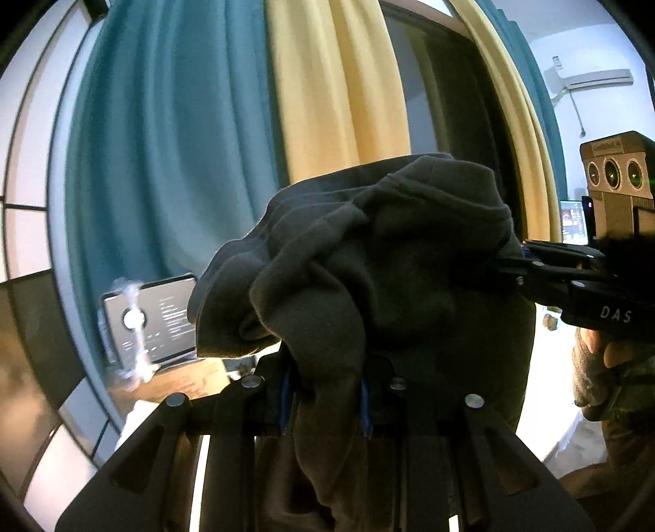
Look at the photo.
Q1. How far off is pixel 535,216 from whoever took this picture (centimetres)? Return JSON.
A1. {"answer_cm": 75.6}

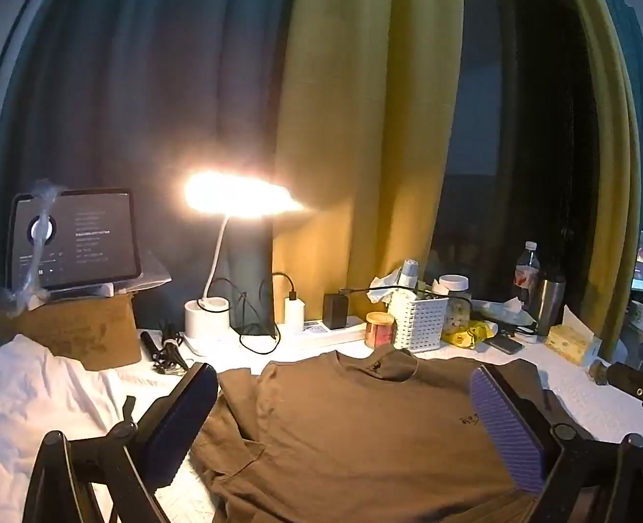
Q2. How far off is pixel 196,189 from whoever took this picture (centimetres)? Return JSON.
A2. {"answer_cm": 35.1}

